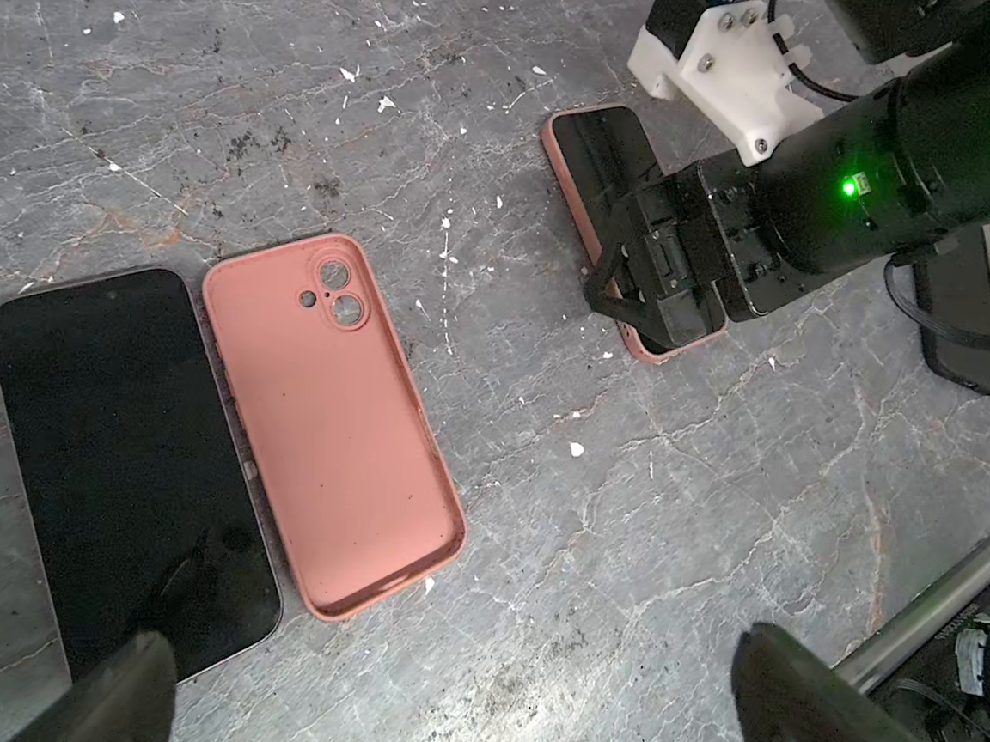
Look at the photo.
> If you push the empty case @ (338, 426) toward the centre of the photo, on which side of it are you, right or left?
left
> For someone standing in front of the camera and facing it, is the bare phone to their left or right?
right
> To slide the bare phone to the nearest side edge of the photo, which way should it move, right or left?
left
